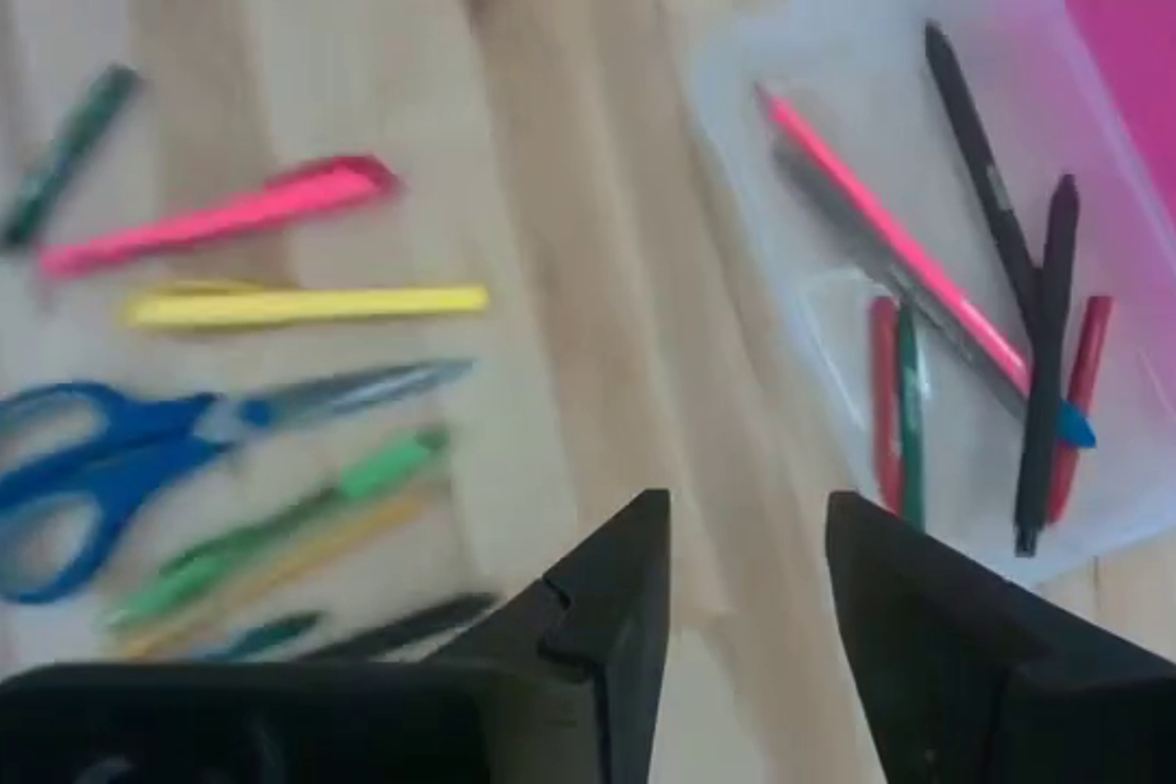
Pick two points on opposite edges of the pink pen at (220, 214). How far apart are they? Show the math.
Actual span ≈ 14.1 cm
Edge pixels: (39, 265), (386, 169)
Apparent span = √((386 − 39)² + (265 − 169)²) = 360 px
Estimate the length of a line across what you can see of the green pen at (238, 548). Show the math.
Actual span ≈ 14.1 cm
Edge pixels: (103, 623), (446, 434)
Apparent span = √((446 − 103)² + (623 − 434)²) = 392 px
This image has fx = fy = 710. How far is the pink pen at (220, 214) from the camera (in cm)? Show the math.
Depth = focal length × actual span / apparent span = 710 × 14.1 / 360 = 27.8 cm
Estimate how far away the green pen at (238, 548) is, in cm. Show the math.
Depth = focal length × actual span / apparent span = 710 × 14.1 / 392 = 25.5 cm
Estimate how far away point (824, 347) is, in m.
0.271
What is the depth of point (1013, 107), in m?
0.278
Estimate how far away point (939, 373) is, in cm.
26.9
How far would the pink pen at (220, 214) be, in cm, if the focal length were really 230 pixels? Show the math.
Depth = focal length × actual span / apparent span = 230 × 14.1 / 360 = 9.0 cm
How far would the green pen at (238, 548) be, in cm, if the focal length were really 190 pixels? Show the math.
Depth = focal length × actual span / apparent span = 190 × 14.1 / 392 = 6.8 cm
